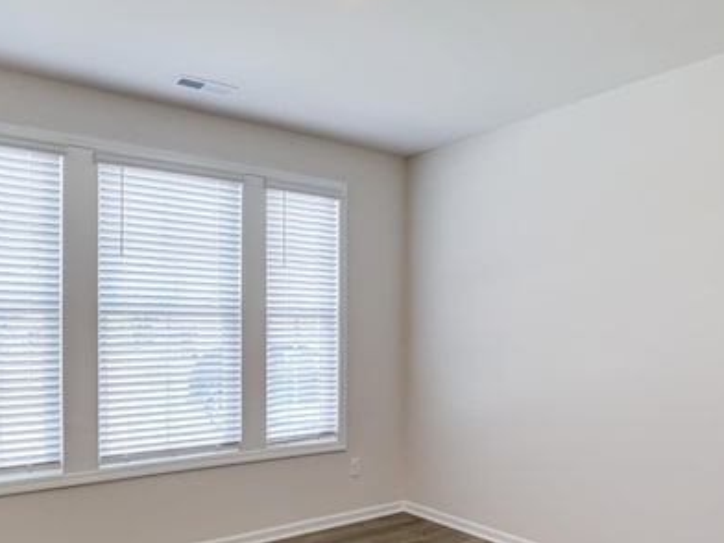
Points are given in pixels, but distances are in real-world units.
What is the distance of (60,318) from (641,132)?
312 cm

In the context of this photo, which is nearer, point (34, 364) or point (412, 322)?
point (34, 364)

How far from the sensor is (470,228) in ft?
14.1

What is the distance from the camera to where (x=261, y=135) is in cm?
400

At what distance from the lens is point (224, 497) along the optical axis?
144 inches

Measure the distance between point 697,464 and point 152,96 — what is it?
3343 millimetres

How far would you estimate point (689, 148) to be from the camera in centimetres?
323

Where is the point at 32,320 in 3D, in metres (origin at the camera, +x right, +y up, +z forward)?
(-1.66, -0.25, 3.04)

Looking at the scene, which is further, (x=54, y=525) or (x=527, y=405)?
(x=527, y=405)

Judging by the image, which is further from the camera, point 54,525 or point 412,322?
point 412,322

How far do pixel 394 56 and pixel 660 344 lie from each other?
6.30ft

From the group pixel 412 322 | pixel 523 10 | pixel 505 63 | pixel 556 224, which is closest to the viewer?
pixel 523 10

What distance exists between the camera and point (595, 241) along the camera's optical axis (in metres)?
3.60

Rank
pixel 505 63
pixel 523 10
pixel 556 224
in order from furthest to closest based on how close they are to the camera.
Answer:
pixel 556 224 > pixel 505 63 > pixel 523 10

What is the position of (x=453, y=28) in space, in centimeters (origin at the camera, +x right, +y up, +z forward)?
(38, 103, 284)

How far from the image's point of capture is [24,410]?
298cm

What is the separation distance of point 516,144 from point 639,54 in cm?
99

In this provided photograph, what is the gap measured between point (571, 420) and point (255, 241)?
2122 mm

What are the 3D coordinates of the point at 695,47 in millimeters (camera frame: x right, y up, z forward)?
(1483, 997, 3082)

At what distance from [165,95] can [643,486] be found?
3.25 metres

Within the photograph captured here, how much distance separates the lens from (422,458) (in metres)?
4.51

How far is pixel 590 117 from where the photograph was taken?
366cm

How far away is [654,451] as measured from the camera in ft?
10.7
